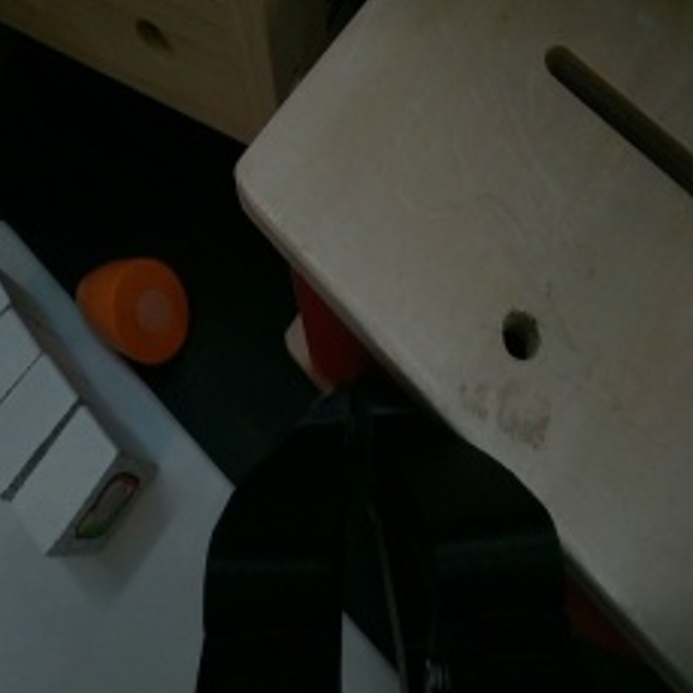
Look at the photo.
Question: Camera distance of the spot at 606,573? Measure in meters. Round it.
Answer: 0.10 m

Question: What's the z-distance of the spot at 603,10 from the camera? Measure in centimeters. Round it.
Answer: 12 cm

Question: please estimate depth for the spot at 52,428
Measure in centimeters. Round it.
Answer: 18 cm

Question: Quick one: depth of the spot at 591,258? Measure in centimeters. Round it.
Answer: 11 cm

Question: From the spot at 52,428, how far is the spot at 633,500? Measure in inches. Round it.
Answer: 8 in

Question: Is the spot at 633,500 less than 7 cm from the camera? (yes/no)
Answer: no

